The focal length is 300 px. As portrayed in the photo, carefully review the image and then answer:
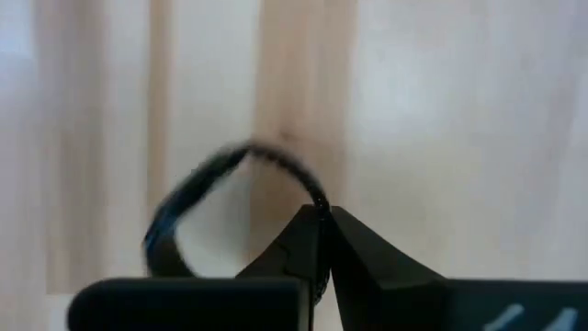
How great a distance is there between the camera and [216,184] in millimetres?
124

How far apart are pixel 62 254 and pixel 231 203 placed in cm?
7.7

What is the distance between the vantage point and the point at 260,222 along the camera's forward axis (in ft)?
0.416

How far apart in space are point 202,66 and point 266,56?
1.01 inches

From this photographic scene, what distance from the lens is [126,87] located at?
0.118 m

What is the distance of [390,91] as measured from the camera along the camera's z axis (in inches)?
4.73

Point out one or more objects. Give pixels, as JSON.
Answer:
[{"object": "thin black ring", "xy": [216, 198]}]

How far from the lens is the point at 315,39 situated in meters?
0.117

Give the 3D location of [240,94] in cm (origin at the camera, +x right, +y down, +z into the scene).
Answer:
(-2.2, -2.9, 12.0)

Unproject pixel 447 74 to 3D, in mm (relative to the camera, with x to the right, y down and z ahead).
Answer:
(62, -37, 120)

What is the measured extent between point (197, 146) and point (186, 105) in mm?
17

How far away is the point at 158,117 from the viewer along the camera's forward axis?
0.120 meters

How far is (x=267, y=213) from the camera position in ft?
0.415

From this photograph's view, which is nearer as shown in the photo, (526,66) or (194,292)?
(194,292)

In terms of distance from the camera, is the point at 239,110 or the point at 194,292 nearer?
the point at 194,292

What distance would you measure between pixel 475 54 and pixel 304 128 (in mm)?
74

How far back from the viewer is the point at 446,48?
118 mm
